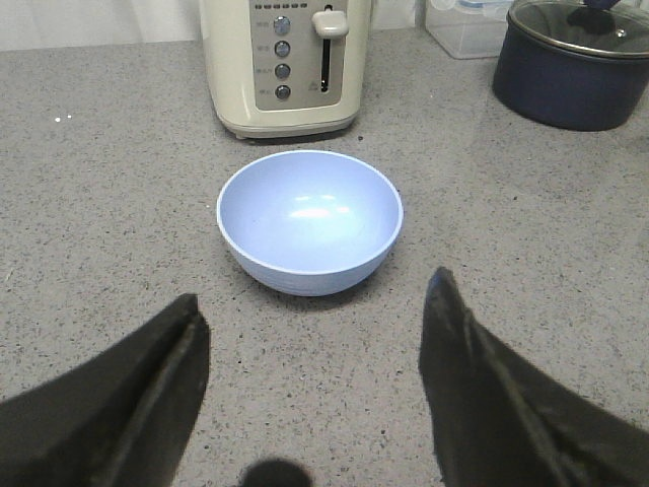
The width across the blue bowl works out to 126 millimeters.
